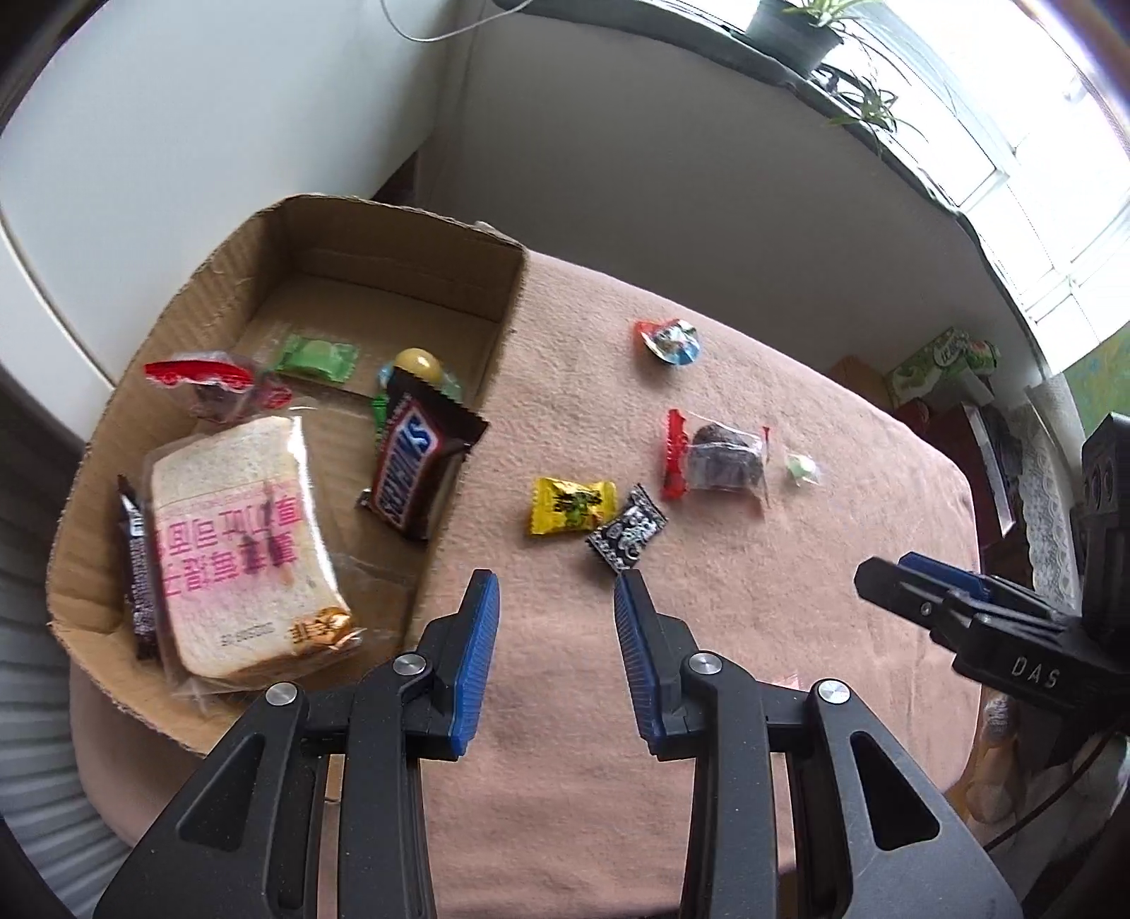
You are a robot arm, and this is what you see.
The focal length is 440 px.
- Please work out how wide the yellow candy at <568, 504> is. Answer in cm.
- 2.6 cm
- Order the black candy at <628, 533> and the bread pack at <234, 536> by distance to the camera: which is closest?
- The bread pack
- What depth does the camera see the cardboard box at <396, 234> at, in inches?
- 8.1 in
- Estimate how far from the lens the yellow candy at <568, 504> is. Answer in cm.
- 21.8 cm
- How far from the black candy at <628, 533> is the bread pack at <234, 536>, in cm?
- 18.4 cm
